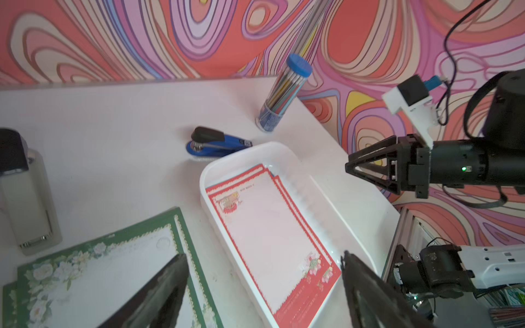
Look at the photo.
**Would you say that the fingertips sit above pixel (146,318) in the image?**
Yes.

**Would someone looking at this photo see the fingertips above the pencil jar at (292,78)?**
No.

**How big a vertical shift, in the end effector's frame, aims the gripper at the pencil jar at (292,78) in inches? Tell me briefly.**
About 2.2 inches up.

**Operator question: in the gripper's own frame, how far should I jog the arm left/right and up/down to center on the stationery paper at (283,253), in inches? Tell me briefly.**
You'd move 1.6 inches right and 9.2 inches down.

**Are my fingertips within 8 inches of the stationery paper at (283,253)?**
no

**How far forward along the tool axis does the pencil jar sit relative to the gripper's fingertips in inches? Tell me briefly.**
Around 16.5 inches forward.

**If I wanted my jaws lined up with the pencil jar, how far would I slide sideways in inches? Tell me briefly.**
Roughly 2.8 inches right.

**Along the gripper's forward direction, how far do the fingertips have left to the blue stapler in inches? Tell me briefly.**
That'd be 12.3 inches.

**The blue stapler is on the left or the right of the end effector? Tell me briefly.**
It's left for the blue stapler.

